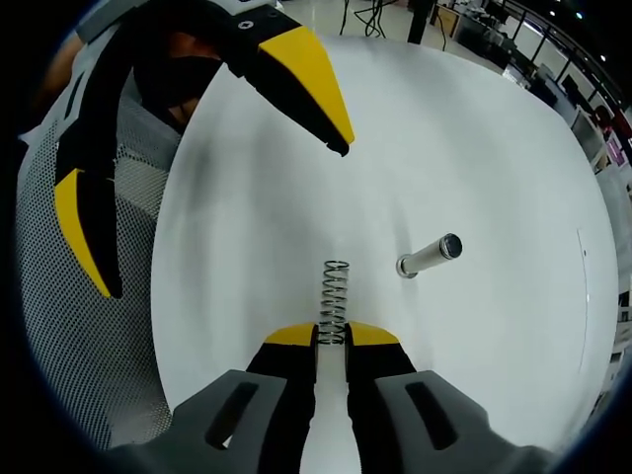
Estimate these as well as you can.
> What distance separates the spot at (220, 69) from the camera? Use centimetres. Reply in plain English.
The camera sees the spot at (220, 69) at a depth of 23.1 cm.
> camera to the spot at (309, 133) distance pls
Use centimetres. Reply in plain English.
Measured from the camera, the spot at (309, 133) is 17.1 cm away.
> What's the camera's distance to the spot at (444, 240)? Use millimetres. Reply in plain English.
The spot at (444, 240) lies at roughly 80 mm from the camera.
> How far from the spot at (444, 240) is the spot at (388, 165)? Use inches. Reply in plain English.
The segment joining the spot at (388, 165) and the spot at (444, 240) has a length of 3.9 in.
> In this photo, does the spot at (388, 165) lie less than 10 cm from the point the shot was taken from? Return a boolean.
False
